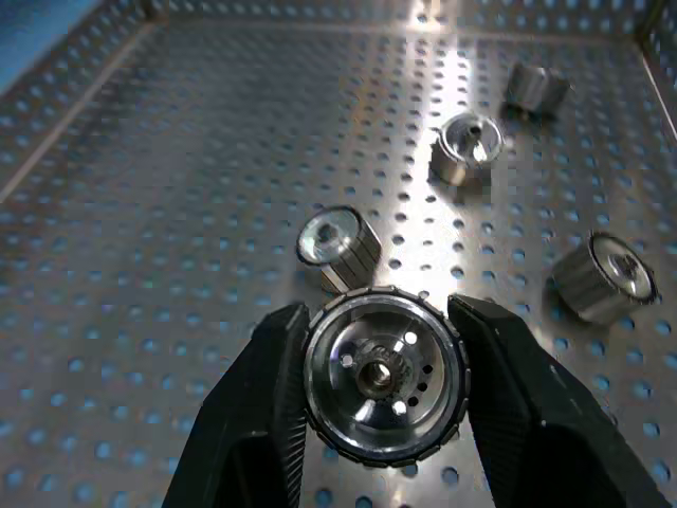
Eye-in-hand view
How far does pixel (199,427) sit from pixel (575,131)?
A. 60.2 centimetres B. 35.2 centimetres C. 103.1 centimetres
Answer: B
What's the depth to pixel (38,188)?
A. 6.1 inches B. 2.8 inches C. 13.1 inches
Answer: C
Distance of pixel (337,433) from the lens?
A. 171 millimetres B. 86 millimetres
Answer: B
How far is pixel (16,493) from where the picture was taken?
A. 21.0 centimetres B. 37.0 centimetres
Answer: A
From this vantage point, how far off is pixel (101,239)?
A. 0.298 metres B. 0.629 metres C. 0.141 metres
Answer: A
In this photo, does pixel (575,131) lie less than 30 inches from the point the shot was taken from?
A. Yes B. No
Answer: A
